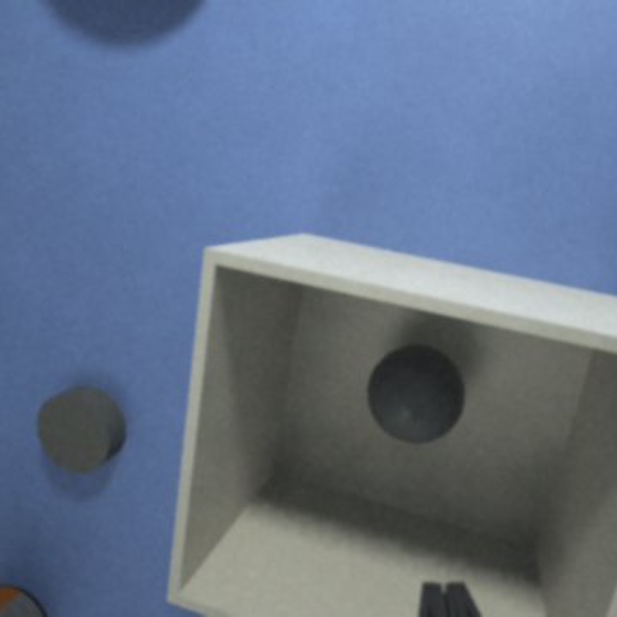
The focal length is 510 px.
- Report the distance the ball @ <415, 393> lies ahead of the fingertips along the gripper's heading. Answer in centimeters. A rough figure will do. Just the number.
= 8
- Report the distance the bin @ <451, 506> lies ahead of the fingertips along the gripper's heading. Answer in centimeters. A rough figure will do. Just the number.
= 10
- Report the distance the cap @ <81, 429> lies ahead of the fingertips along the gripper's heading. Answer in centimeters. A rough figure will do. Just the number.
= 14
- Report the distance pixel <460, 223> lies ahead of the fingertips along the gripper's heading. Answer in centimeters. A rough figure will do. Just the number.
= 13
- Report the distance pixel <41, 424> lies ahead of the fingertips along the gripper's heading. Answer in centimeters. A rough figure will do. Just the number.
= 14
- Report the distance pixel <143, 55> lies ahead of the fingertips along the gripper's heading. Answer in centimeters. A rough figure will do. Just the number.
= 18
